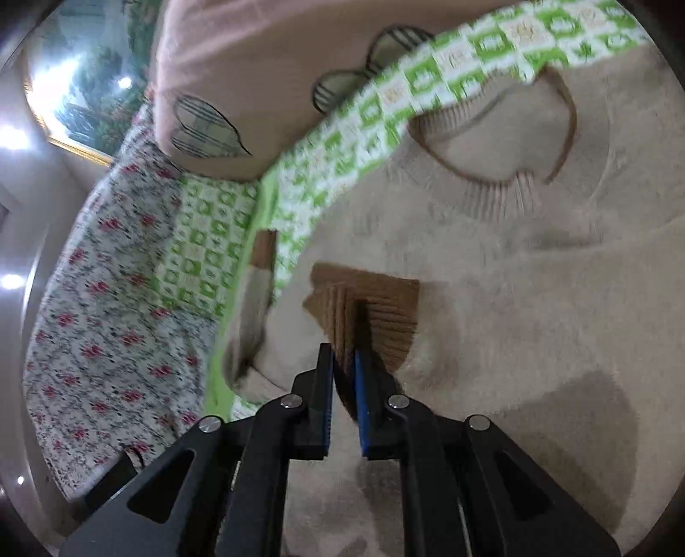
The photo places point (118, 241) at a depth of 43.5 centimeters.
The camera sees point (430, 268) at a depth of 15.3 centimeters.
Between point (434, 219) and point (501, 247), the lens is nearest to point (501, 247).
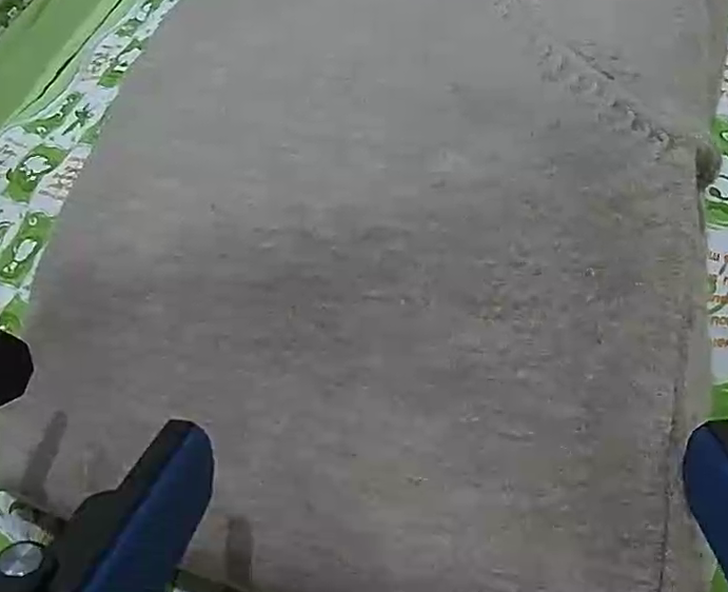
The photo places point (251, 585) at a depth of 14.8 centimeters.
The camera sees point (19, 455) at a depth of 19.4 centimeters.
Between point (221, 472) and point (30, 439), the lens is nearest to point (221, 472).
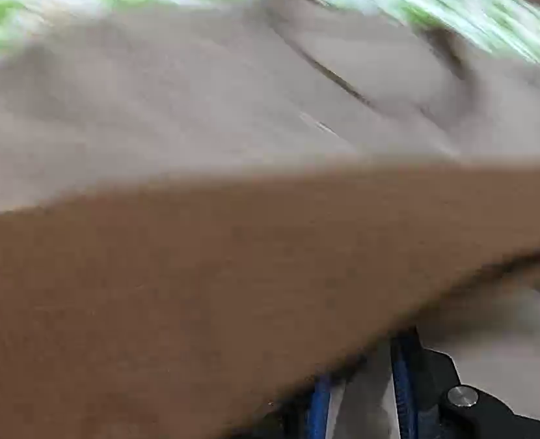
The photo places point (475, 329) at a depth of 14.7 centimeters.
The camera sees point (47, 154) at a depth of 13.6 centimeters.
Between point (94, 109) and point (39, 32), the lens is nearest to point (94, 109).
